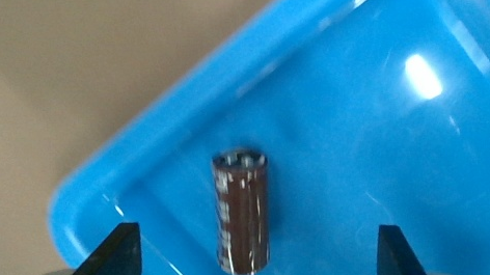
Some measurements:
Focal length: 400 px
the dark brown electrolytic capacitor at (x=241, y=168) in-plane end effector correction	left: 1.1 cm; up: 2.2 cm
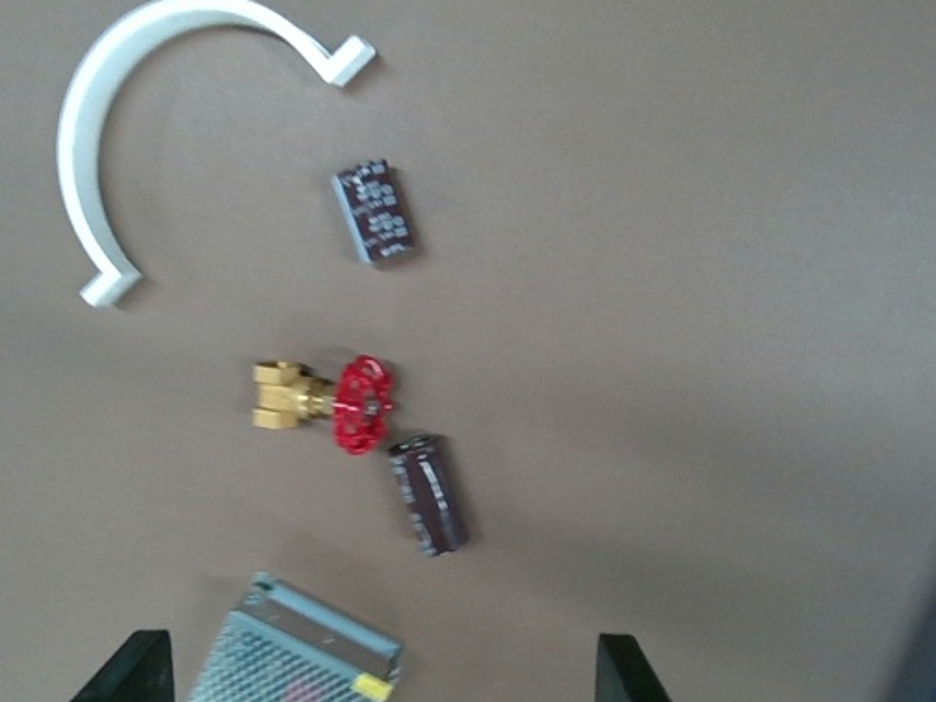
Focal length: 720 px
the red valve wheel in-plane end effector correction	left: 2.3 cm; up: 4.3 cm
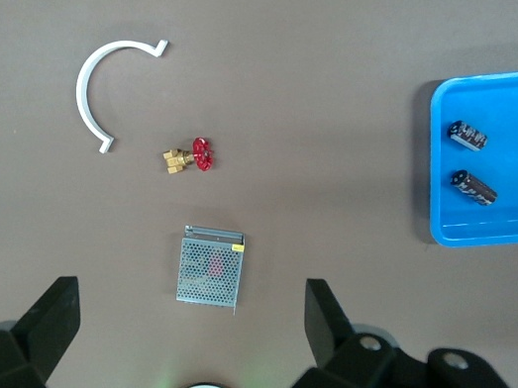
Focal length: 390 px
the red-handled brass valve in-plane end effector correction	left: 5.2 cm; up: 1.9 cm
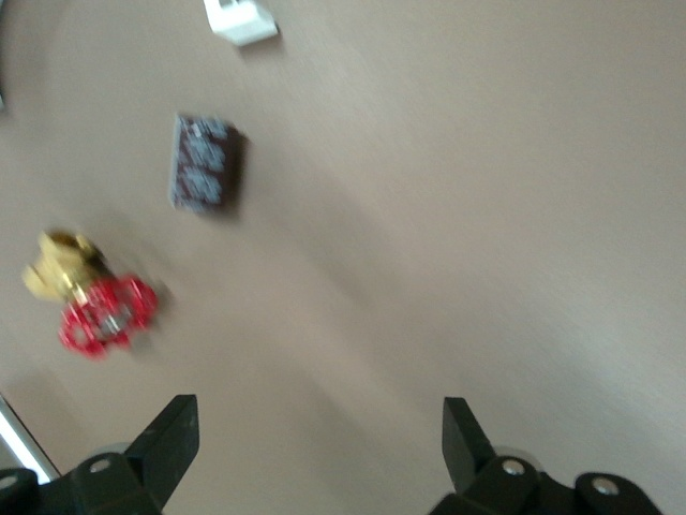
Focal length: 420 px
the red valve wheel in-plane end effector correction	left: 11.0 cm; up: 3.4 cm
